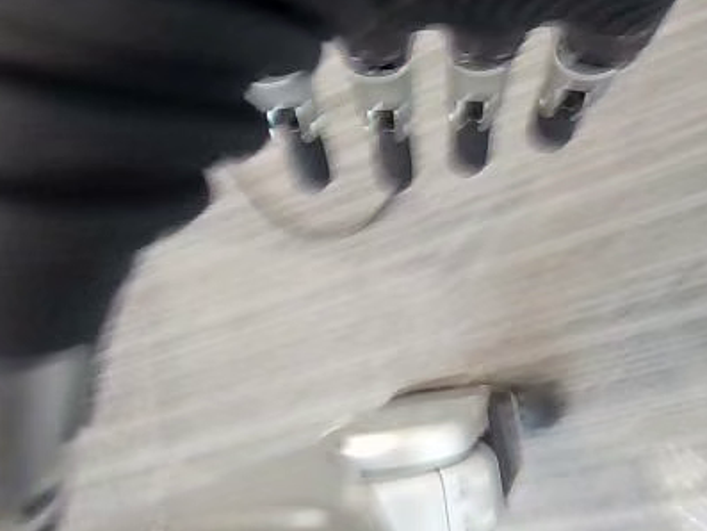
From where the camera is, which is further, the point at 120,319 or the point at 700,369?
the point at 120,319

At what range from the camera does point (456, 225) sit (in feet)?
2.101

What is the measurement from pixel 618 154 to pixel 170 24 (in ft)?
2.038

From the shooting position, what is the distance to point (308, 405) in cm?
68.2

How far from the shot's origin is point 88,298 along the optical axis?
6.6 centimetres

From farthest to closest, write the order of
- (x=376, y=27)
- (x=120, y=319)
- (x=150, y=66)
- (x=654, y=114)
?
(x=120, y=319)
(x=654, y=114)
(x=376, y=27)
(x=150, y=66)

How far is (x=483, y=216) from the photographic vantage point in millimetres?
629

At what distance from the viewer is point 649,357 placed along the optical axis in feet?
1.770

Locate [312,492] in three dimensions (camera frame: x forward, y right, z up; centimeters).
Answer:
(28.1, -2.1, -11.8)

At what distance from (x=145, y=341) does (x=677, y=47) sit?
781 millimetres

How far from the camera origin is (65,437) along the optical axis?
0.399 ft

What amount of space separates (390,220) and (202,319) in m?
0.307

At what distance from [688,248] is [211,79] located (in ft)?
1.982

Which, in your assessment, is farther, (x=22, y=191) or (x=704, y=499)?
(x=704, y=499)

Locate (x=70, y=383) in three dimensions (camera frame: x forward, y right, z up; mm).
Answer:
(84, -43, -18)

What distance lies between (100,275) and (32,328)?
0.011 meters

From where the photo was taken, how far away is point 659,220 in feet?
1.821

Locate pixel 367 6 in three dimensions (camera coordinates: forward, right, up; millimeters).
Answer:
(63, 2, 30)

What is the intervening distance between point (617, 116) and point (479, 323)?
0.277 meters

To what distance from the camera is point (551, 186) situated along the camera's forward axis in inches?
23.67

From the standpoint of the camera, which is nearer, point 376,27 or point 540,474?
point 376,27

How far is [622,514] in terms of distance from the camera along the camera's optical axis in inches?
20.69

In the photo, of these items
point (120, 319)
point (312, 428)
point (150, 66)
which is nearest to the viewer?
point (150, 66)
